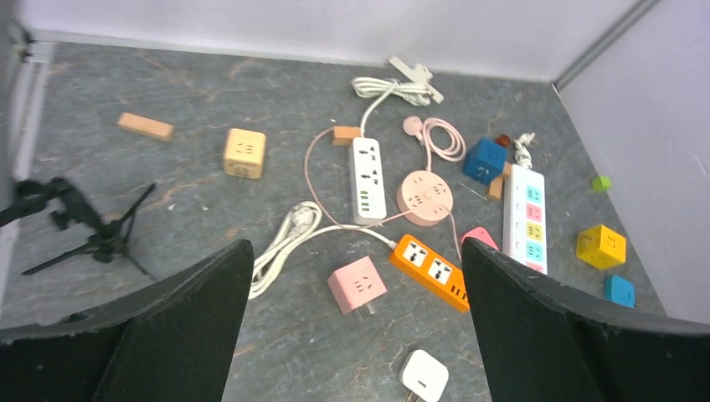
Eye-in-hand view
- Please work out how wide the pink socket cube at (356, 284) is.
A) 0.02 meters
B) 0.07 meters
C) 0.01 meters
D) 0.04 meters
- B)
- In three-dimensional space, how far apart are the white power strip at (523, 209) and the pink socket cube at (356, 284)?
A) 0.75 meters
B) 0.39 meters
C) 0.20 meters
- B)
